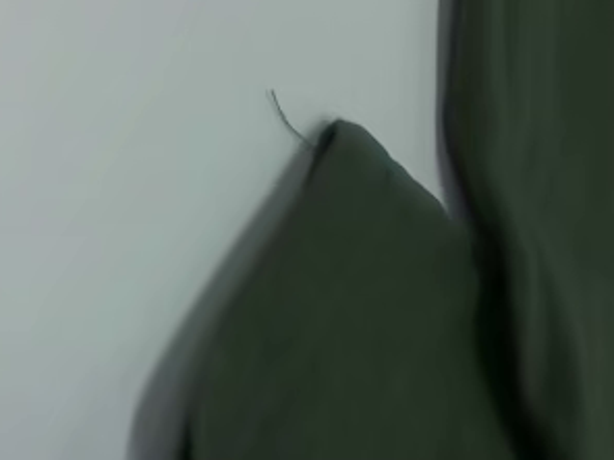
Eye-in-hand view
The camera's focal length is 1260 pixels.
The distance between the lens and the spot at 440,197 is 0.26 m.
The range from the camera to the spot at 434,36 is 0.28 m.
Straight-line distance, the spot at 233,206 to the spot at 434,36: 0.08 m.
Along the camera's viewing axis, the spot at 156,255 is 0.21 m out.
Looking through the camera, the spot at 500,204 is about 0.27 m away.
